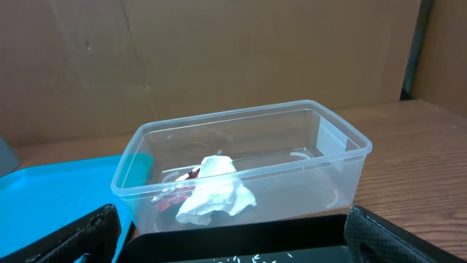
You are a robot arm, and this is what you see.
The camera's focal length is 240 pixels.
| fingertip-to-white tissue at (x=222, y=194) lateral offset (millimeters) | 11 left |
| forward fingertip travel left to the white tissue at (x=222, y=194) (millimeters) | 155 |
